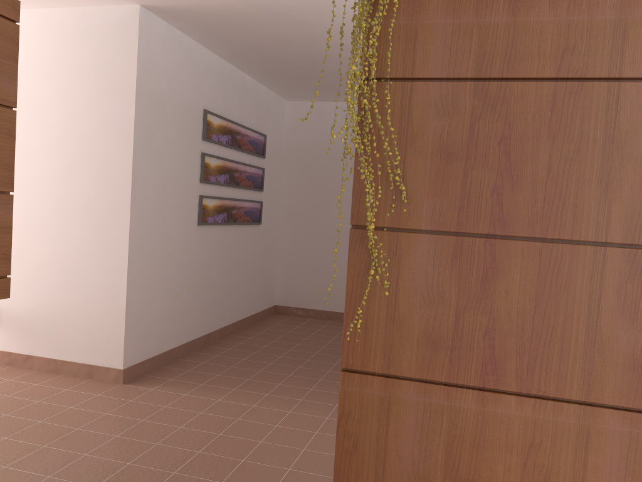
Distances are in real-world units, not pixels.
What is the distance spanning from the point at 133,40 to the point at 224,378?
2.38m

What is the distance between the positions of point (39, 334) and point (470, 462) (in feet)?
11.1

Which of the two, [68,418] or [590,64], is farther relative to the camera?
[68,418]

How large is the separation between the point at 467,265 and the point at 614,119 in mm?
498

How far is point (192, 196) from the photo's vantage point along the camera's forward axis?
176 inches

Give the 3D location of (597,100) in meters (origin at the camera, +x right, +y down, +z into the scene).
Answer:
(0.68, -0.34, 1.36)

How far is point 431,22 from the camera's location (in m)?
1.46

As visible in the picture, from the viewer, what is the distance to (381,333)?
1519 millimetres

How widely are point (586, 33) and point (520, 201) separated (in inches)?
17.1

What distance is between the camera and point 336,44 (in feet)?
13.7

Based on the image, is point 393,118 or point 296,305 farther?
point 296,305

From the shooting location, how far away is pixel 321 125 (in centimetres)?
640

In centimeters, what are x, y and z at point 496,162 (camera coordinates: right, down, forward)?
(45, -20, 143)

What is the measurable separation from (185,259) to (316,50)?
1.95 m

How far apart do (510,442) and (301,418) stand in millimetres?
2048

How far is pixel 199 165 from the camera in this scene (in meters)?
4.55

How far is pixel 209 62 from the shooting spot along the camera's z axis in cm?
458

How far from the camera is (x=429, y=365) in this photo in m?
1.49

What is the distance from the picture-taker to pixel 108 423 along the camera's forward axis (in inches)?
121

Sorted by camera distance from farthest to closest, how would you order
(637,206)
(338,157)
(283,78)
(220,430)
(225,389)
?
1. (338,157)
2. (283,78)
3. (225,389)
4. (220,430)
5. (637,206)

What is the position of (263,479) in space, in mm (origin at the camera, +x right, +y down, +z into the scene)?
(-262, 1089, 2539)

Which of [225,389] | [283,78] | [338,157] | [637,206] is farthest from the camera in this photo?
[338,157]
